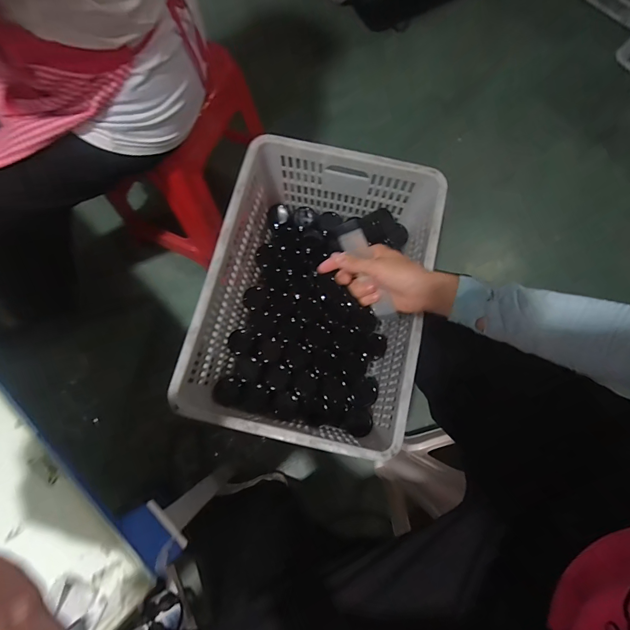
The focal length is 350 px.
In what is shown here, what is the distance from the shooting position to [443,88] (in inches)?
46.80

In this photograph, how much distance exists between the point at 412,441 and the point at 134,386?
0.677m

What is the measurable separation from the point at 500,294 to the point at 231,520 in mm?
613

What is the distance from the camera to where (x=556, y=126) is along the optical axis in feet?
4.069

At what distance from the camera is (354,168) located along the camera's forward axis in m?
0.772

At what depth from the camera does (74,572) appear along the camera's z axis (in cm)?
34.2

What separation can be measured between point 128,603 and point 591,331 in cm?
49.1

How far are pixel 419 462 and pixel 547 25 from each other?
1437mm

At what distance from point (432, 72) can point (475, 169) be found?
39.2 centimetres

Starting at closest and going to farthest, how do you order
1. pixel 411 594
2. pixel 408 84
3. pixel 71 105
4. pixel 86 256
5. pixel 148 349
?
pixel 411 594
pixel 71 105
pixel 86 256
pixel 148 349
pixel 408 84

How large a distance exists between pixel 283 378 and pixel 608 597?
69.3 centimetres

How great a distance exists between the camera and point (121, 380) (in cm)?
83.5

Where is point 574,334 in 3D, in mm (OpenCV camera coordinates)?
(231, 17, 315)

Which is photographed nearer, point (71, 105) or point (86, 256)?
point (71, 105)

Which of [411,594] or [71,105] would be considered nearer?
[411,594]

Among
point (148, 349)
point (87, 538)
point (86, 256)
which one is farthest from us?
point (148, 349)

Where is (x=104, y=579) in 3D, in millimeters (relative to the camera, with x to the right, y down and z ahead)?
(-206, 259, 346)

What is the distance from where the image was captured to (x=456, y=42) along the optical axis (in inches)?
47.37

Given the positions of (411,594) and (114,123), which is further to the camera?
(114,123)

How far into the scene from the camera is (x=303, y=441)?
61.4 cm

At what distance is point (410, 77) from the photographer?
1198 millimetres

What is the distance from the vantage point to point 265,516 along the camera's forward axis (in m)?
0.677

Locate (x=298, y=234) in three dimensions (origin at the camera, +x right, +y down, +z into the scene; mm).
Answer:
(-45, -217, 951)
